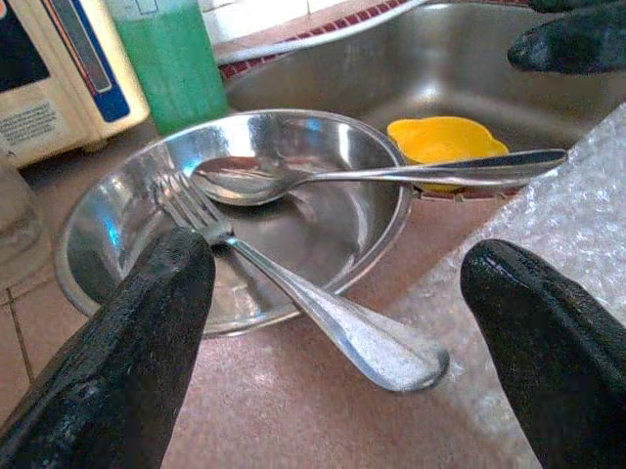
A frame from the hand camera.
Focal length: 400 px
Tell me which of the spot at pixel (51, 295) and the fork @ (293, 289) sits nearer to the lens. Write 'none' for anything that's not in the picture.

The fork @ (293, 289)

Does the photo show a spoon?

Yes

